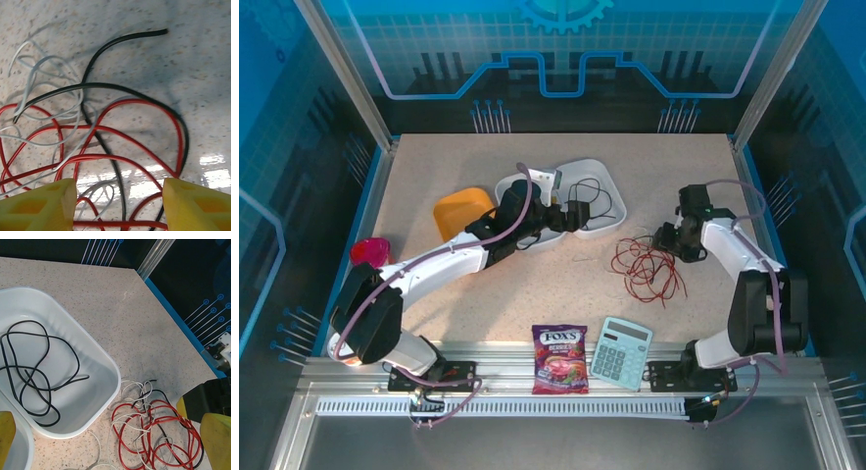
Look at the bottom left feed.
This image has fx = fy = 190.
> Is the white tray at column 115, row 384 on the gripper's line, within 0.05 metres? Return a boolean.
False
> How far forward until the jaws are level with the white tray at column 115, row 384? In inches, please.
~7.0 inches.
